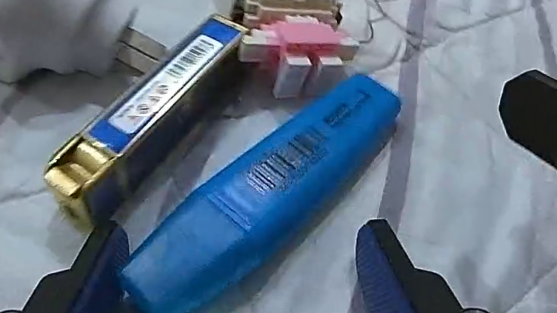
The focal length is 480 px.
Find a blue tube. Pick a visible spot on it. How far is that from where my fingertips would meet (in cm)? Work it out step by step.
Where the fingertips would meet: pixel (238, 230), depth ≈ 13.1 cm
Blue tube: pixel (240, 216), depth ≈ 10.9 cm
Forward = object depth − fingertip depth = 10.9 − 13.1 = -2.2 cm
Right of the fingertips ≈ 0.0 cm
Down from the fingertips ≈ -0.9 cm
Distance = √(forward² + right² + down²) = √((-2.2)² + 0.0² + (-0.9)²) = 2.4 cm
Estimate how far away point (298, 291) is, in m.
0.114
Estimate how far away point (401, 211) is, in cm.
13.1
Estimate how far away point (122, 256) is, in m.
0.108
